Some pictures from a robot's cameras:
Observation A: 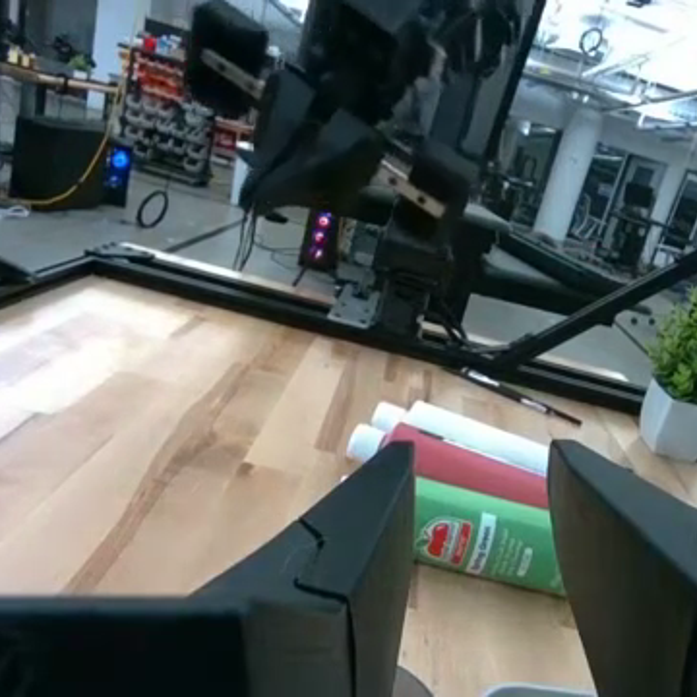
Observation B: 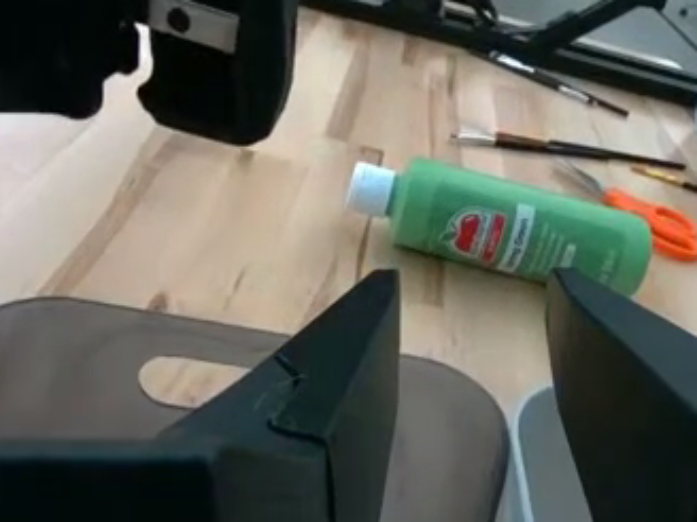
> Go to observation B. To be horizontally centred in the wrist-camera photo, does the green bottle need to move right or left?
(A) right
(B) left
(B) left
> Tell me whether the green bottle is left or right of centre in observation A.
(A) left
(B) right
(B) right
